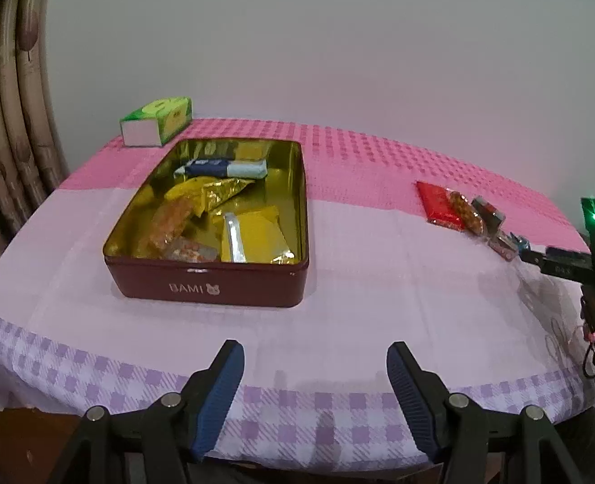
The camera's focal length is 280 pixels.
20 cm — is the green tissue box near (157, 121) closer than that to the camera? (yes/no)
No.
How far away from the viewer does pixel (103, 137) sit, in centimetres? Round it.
60 cm.
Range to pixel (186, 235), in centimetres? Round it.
29 cm.
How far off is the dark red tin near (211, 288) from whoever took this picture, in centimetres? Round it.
21 cm.
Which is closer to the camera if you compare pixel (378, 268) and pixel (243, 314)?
Pixel (243, 314).
